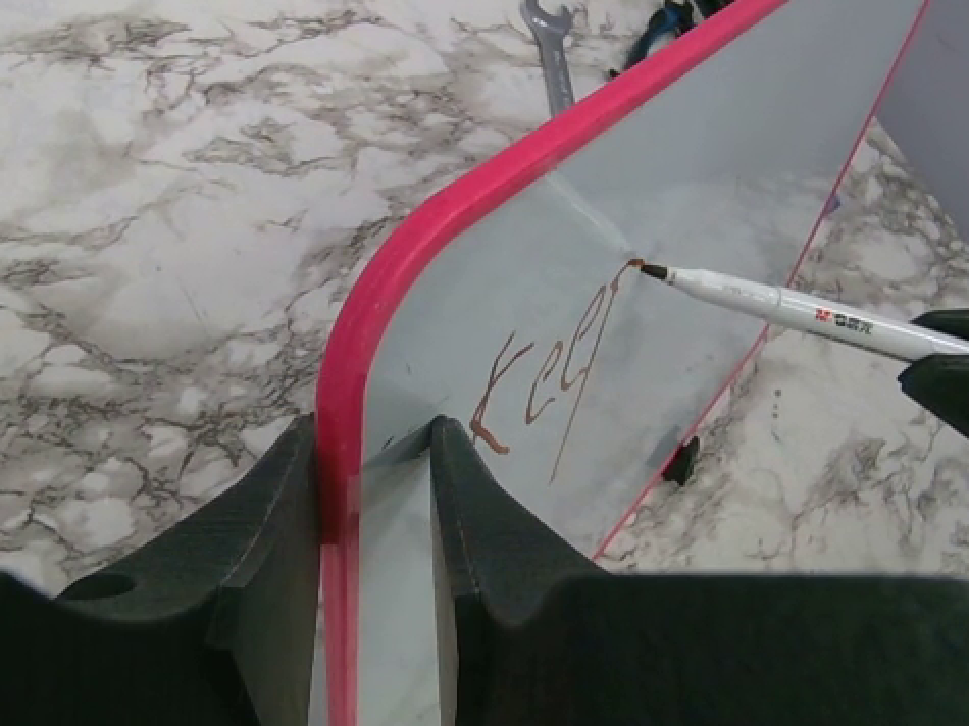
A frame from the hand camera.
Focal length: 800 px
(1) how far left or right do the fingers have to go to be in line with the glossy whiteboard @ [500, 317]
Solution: Around 2.3 centimetres right.
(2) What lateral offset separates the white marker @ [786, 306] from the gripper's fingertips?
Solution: Close to 10.4 centimetres right.
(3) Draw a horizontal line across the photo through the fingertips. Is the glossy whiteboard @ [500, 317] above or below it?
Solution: In the photo, the glossy whiteboard @ [500, 317] is above the fingertips.
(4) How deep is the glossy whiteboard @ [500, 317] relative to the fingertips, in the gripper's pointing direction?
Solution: Around 1.8 centimetres forward.
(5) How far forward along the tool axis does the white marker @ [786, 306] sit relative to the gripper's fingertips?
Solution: 5.8 centimetres more.
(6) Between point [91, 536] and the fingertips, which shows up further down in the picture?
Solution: In the picture, point [91, 536] appears further down.
